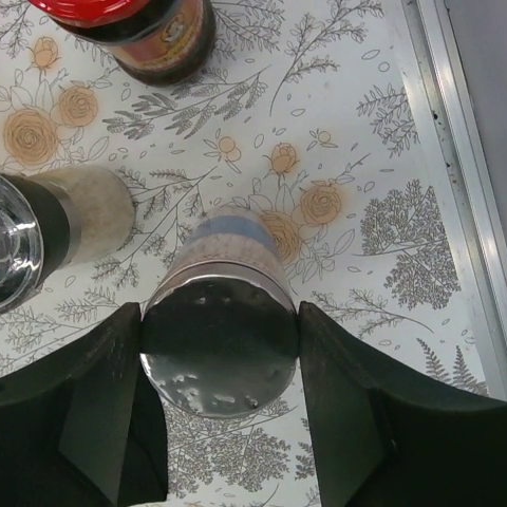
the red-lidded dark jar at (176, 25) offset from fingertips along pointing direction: 0.119 m
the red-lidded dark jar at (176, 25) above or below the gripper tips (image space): above
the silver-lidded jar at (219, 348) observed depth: 0.141 m
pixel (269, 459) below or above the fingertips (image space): below
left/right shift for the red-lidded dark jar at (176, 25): left 0.021 m
